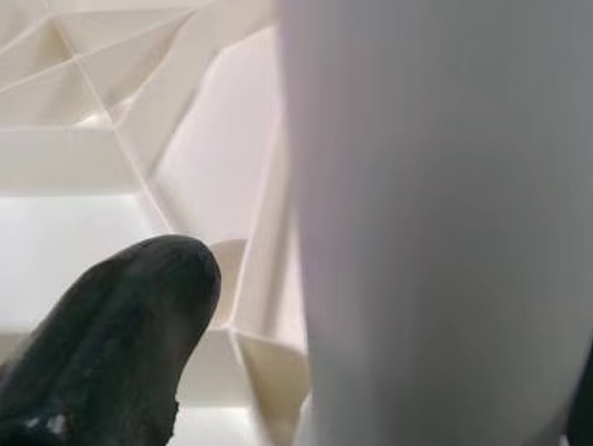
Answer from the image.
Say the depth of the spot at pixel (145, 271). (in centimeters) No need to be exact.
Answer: 8 centimeters
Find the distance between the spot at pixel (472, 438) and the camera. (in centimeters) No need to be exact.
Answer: 6 centimeters
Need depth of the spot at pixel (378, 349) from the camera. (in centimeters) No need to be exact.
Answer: 6 centimeters
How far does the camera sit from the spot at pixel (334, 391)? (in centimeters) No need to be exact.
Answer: 7 centimeters
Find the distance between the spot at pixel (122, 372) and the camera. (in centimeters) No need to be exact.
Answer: 7 centimeters
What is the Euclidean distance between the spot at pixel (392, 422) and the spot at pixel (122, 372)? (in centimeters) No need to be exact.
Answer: 3 centimeters
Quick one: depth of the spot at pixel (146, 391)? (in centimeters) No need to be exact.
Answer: 7 centimeters
